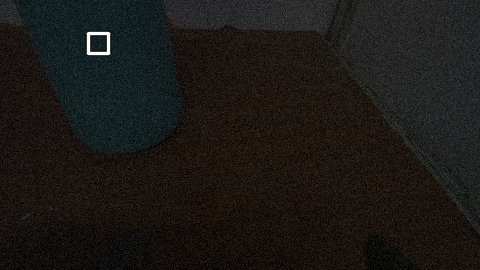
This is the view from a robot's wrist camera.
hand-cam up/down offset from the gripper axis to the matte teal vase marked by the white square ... Up: 6.3 centimetres.
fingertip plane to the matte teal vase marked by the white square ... 8.2 centimetres.
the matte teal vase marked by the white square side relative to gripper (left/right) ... Left.
